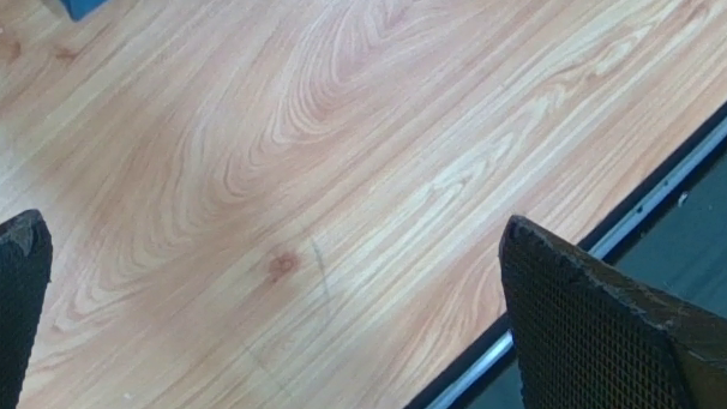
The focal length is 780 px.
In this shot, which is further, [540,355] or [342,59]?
[342,59]

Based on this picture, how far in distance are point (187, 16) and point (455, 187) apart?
0.16m

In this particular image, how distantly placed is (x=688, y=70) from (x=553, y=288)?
358 mm

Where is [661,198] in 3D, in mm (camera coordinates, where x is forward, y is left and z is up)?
(463, -167, 5)

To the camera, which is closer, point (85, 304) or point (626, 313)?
point (626, 313)

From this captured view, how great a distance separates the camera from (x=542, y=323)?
5.09 inches

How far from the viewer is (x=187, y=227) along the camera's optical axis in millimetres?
348

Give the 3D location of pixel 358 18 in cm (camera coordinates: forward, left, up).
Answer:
(34.9, 0.3, 8.4)

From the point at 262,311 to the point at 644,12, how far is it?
0.818ft

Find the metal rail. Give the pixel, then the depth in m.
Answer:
[716, 144], 0.467 m

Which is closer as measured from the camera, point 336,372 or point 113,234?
point 113,234

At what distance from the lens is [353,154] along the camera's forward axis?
37.1 cm

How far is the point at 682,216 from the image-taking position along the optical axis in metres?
0.47

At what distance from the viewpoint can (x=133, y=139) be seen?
32.4 centimetres

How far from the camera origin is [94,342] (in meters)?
0.35

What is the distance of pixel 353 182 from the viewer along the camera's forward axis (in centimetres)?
37.6

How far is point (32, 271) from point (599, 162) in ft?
1.16

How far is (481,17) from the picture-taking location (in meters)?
0.38
